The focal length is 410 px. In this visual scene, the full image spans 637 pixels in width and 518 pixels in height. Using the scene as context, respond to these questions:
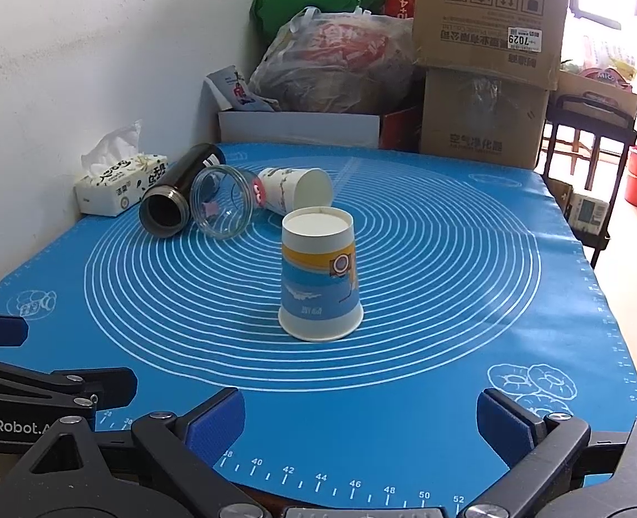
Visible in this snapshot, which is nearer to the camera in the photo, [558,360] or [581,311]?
[558,360]

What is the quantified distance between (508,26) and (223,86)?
0.571m

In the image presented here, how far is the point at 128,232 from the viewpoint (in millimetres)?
507

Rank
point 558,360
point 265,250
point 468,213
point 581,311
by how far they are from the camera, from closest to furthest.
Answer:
1. point 558,360
2. point 581,311
3. point 265,250
4. point 468,213

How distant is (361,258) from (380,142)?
0.424 meters

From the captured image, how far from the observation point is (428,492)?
19.9cm

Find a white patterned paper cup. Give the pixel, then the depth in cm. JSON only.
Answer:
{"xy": [295, 189], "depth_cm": 45.8}

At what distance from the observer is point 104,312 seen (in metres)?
0.358

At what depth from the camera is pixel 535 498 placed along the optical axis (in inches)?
2.15

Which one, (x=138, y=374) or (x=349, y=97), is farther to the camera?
(x=349, y=97)

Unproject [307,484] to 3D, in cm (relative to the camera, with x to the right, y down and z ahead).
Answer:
(-0.9, 12.5, 20.9)

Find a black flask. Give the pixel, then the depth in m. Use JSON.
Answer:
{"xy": [174, 196], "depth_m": 0.455}

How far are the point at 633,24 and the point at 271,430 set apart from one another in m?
3.155

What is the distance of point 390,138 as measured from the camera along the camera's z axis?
804 mm

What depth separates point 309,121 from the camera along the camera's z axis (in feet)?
2.634

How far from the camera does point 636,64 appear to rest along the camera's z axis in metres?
0.627

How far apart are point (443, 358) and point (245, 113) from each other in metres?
0.720

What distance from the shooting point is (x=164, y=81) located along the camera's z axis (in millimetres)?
710

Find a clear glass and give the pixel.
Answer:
(221,201)

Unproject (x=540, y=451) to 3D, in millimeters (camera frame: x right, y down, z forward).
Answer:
(45, 39, 69)
